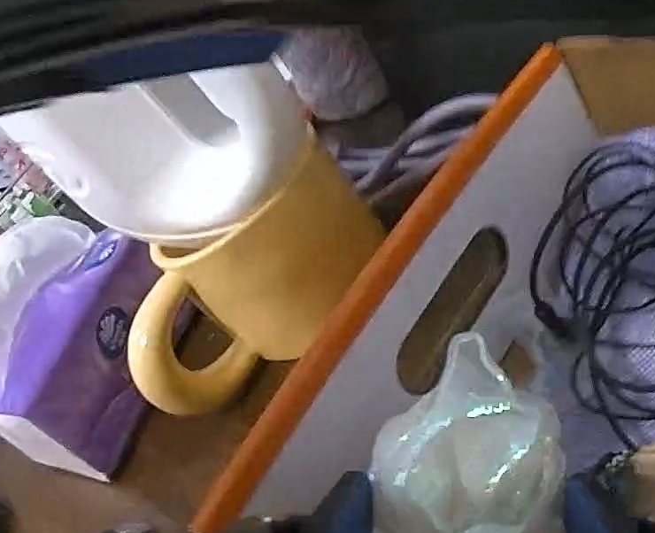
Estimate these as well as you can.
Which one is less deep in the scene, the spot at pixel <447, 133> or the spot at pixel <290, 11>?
The spot at pixel <290, 11>
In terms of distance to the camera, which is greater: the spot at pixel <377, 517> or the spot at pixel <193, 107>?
The spot at pixel <193, 107>
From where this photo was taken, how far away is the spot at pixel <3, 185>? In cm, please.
172.3 cm
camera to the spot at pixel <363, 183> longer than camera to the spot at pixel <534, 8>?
Yes
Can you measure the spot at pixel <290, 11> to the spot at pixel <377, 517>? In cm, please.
9.5 cm
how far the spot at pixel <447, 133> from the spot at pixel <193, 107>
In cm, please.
12.3 cm
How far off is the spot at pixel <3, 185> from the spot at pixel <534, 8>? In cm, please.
177.9 cm
